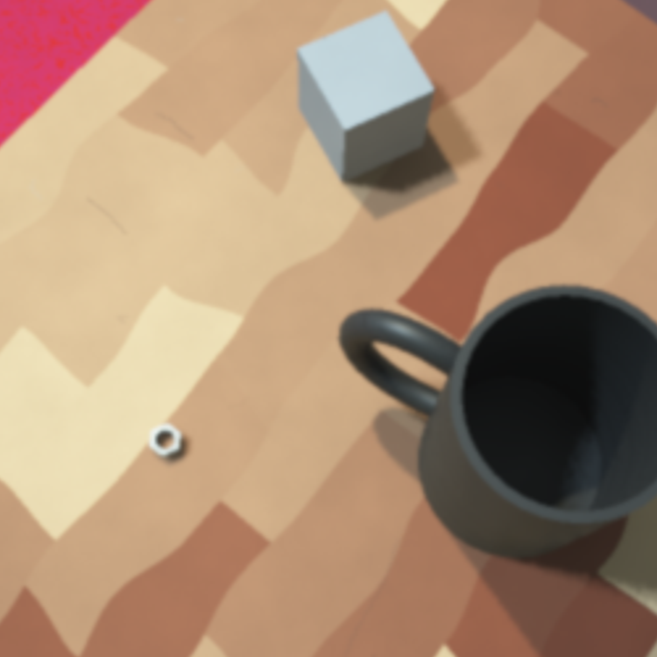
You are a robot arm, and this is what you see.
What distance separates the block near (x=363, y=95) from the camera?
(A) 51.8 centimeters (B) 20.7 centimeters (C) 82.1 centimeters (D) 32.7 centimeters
D
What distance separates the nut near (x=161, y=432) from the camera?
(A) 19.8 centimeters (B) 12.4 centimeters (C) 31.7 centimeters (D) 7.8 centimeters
C
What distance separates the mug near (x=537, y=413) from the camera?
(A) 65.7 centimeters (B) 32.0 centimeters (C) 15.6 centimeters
B
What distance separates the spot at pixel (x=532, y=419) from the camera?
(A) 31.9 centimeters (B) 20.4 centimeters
A
